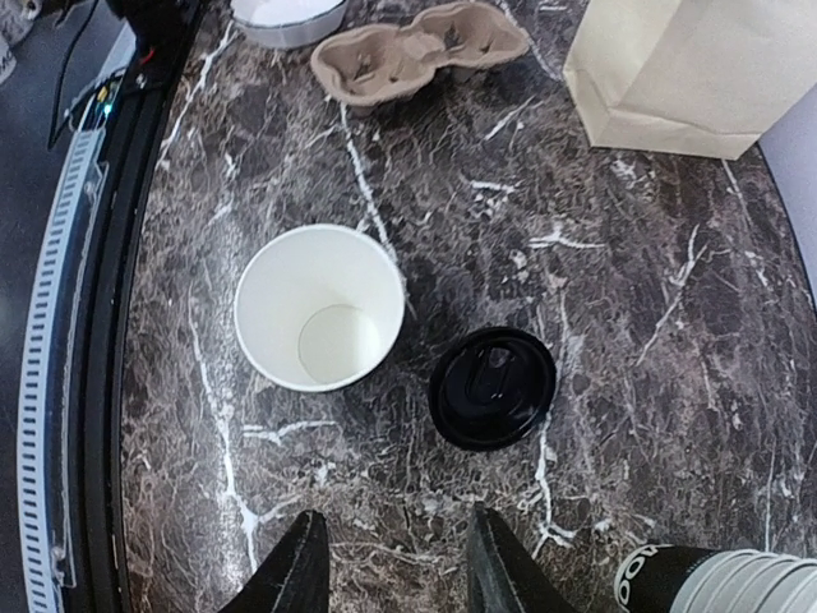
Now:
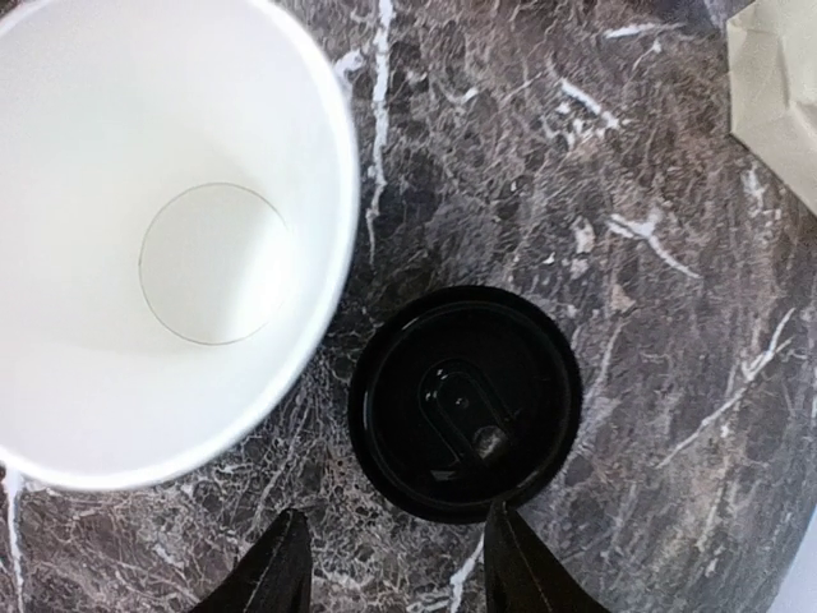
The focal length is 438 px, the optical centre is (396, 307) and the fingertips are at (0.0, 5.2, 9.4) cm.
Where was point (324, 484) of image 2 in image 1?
[438, 441]
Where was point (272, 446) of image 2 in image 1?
[403, 429]
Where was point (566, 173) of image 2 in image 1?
[494, 231]
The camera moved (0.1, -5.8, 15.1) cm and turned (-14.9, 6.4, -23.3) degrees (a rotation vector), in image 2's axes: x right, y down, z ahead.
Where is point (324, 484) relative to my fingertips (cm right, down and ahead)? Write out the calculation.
In image 1: (438, 441)
Lens distortion: small
With the camera's turn undone = (438, 441) rotated by (14.9, -6.4, 23.3) degrees = (358, 322)
Disparity in y = 322 - 484 = -162 px
Pixels from centre = 322 - 307 = 15 px
Depth = (focal length * move down - pixels from centre * move ahead) / disparity = (438 * (-5.8) - 15 * 15.1) / (-162) = (-2540.4 - 226.5) / (-162) = -2766.9 / (-162) = 17.1 cm
Right of the camera: about -3.0 cm
Down from the camera: about 7.4 cm
From the fingertips = (right, down, depth) - fingertips = (-3.0, 7.4, 17.1) - (0.0, 5.2, 9.4) = (-3.0, 2.2, 7.7) cm
Is that point where the fingertips would close? no
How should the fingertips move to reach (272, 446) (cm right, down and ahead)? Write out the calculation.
In image 1: (403, 429)
Lens distortion: small
With the camera's turn undone = (403, 429) rotated by (14.9, -6.4, 23.3) degrees = (331, 299)
Disparity in y = 299 - 446 = -147 px
Pixels from centre = 299 - 307 = -8 px
Depth = (focal length * move down - pixels from centre * move ahead) / disparity = (438 * (-5.8) - (-8) * 15.1) / (-147) = (-2540.4 - (-120.8)) / (-147) = -2419.6 / (-147) = 16.5 cm
Right of the camera: about -5.0 cm
Down from the camera: about 5.6 cm
From the fingertips = (right, down, depth) - fingertips = (-5.0, 5.6, 16.5) - (0.0, 5.2, 9.4) = (-5.0, 0.4, 7.1) cm
Is that point where the fingertips would close? no
